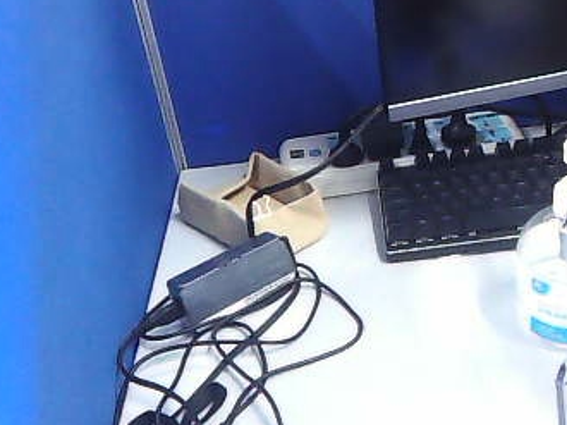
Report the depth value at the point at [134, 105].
about 0.776 meters
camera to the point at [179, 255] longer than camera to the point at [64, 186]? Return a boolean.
true
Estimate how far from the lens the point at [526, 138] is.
about 0.805 meters
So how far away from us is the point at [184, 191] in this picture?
about 0.828 meters
